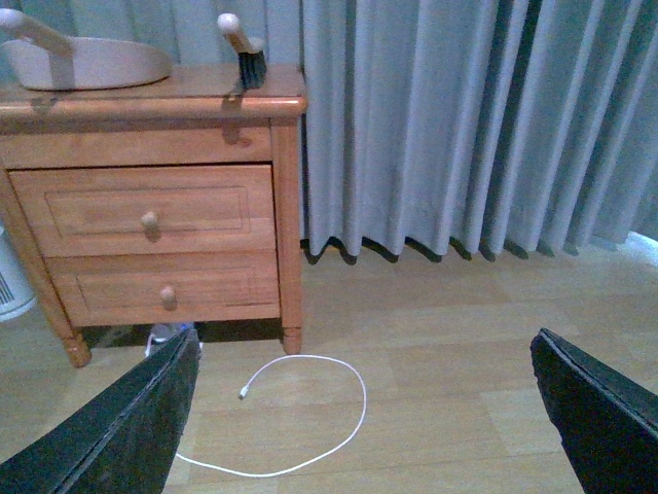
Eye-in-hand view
### In terms of distance to the camera, which is greater: the spot at pixel 515,269 or the spot at pixel 377,429?
the spot at pixel 515,269

### What's the depth of the spot at pixel 247,173 in this frame? Roughly is fine.
62 cm

### For the spot at pixel 561,203 and the spot at pixel 286,204, which is farther from the camera?
the spot at pixel 561,203

### I want to know how far the spot at pixel 654,217 is from the camera. Roughly is fine.
104 cm

### What is the distance between the camera and the spot at pixel 412,312? Roughly is fine.
99 cm

